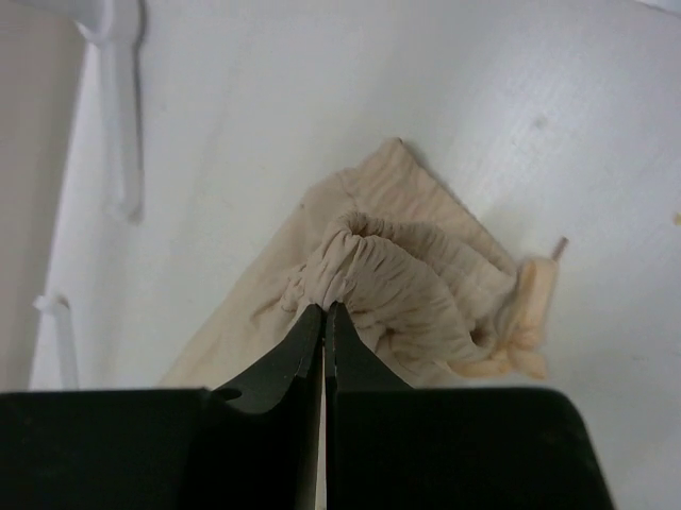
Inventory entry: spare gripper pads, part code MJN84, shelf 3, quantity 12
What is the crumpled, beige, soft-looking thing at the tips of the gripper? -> A piece of fabric
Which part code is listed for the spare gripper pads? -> MJN84
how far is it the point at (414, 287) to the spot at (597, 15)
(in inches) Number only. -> 6.4
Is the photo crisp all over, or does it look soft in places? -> It looks soft and slightly blurry, especially toward the edges.
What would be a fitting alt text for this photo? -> A black gripper reaches down to a crumpled beige cloth on a pale surface.
